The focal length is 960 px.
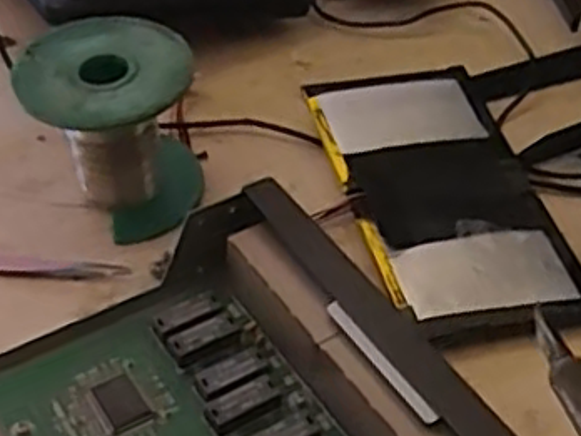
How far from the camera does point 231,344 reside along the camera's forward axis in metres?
0.341

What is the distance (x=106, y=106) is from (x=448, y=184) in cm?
14.7

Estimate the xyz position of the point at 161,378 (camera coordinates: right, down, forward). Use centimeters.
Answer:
(-4.5, 5.6, 33.8)

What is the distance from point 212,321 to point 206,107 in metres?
0.139

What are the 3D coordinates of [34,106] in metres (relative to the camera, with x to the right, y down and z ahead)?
(-0.095, -0.042, 0.357)

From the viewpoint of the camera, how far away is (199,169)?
17.07 inches

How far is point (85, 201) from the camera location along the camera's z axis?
403mm

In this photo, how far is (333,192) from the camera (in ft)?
1.361

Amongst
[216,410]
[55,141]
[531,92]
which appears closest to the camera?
[216,410]

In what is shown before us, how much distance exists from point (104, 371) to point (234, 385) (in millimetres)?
47

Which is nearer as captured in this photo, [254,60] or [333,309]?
[333,309]

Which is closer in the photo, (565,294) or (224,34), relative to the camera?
(565,294)

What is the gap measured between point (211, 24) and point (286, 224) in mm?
163

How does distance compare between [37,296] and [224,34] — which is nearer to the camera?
[37,296]

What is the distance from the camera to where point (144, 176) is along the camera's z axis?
0.397 meters

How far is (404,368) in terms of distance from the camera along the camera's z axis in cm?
31.8

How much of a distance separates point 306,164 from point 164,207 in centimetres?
6.9

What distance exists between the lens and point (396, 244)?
0.383 meters

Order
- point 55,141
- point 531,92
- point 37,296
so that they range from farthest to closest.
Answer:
point 531,92
point 55,141
point 37,296

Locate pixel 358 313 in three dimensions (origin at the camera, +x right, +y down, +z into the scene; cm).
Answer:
(2.3, 3.2, 32.9)

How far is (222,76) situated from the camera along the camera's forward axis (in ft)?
1.543

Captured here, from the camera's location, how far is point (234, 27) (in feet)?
1.593

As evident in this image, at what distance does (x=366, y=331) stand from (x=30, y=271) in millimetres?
139
